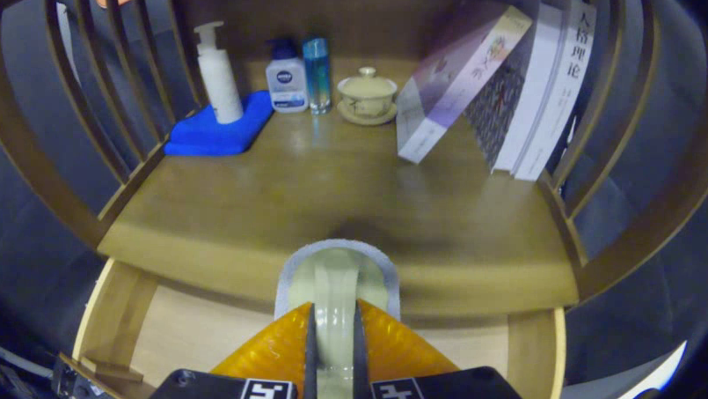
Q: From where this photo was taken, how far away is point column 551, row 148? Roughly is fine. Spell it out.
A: twenty-eight centimetres
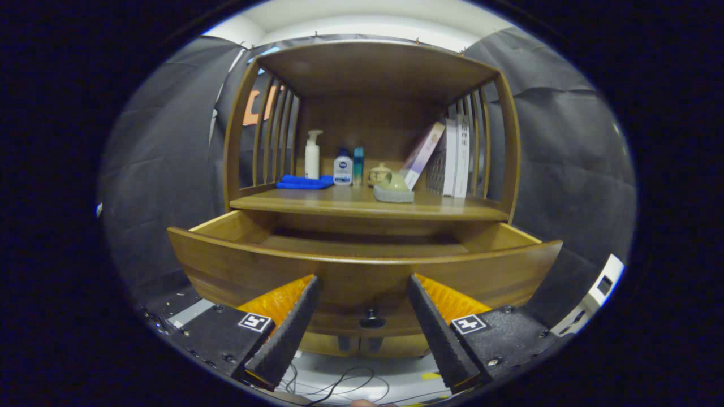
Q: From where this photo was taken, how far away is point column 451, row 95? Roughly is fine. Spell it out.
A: forty-two centimetres
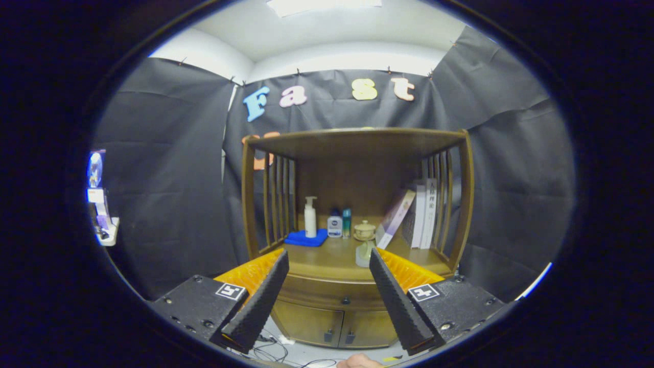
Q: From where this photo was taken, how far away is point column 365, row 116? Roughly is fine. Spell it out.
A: one hundred three centimetres
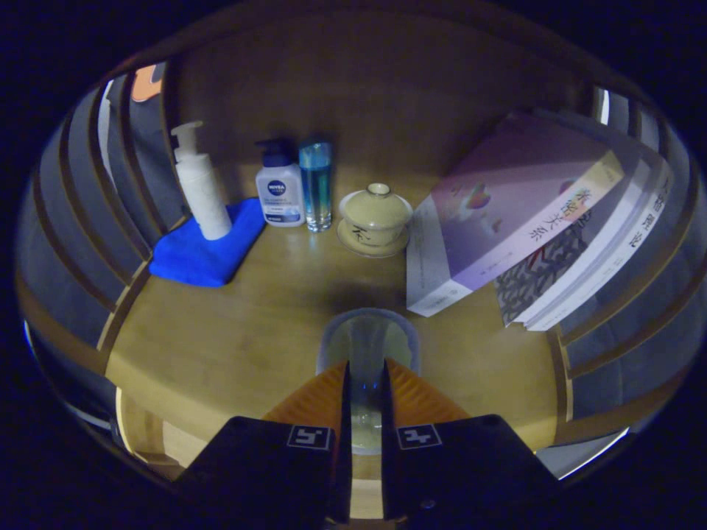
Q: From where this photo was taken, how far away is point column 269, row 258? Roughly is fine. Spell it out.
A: twenty-eight centimetres
